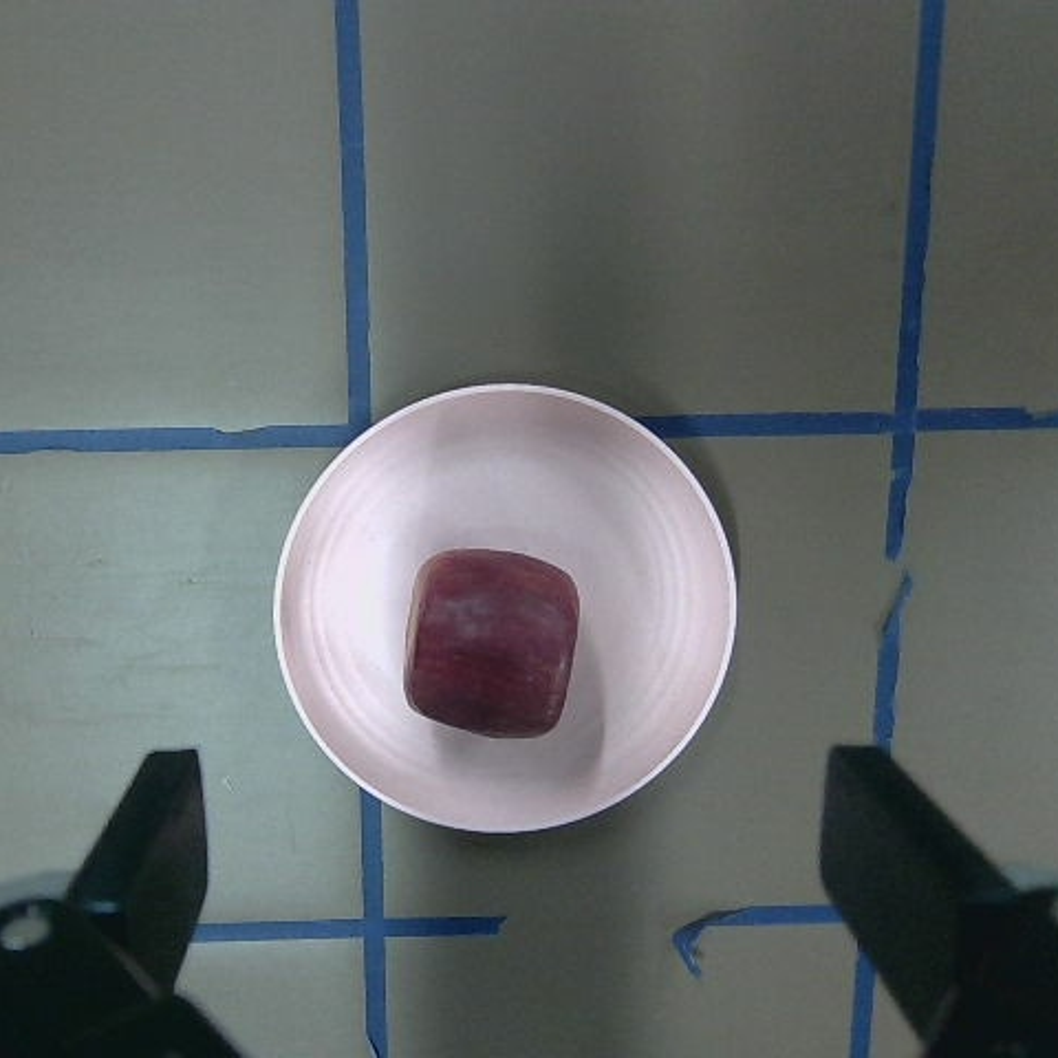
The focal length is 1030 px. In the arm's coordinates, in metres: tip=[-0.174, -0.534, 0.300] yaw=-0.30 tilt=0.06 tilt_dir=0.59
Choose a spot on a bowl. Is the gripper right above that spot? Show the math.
Bowl: pixel (543, 472)
Spot straight below the gripper: (454, 506)
Gap right in the image ~ 0.039 m
Gap up in the image ~ 0.014 m
Image right, in the arm's axes = (cos(yaw), sin(yaw)) = (cos(-0.30), sin(-0.30)) = (0.955, -0.296)
Image up, in the arm's axes = (-sin(yaw), cos(yaw)) = (0.296, 0.955)
Move = gap right * image right + gap up * image up = 0.039 * (0.955, -0.296) + 0.014 * (0.296, 0.955) = (0.041, 0.002) m
New position = tip + move = (-0.174, -0.534) + (0.041, 0.002) = (-0.133, -0.532) m
Length of the move = sqrt(0.041**2 + 0.002**2) = 0.041 m
Lined up (within 0.02 m)? 0.041 >= 0.02, so no
